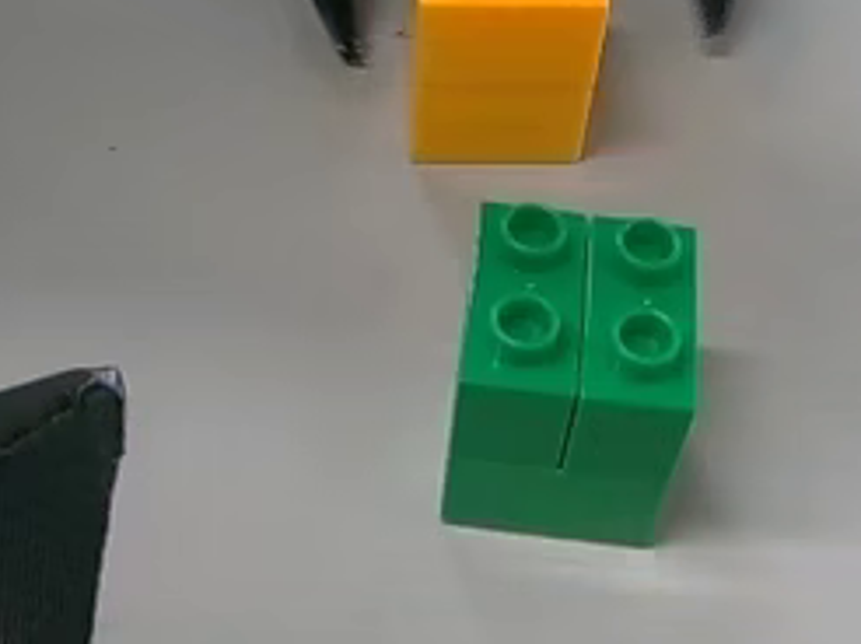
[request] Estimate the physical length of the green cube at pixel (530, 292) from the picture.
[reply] 3.4 cm
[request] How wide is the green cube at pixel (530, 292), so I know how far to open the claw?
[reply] 1.4 cm
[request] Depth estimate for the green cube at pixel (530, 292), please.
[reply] 17.7 cm
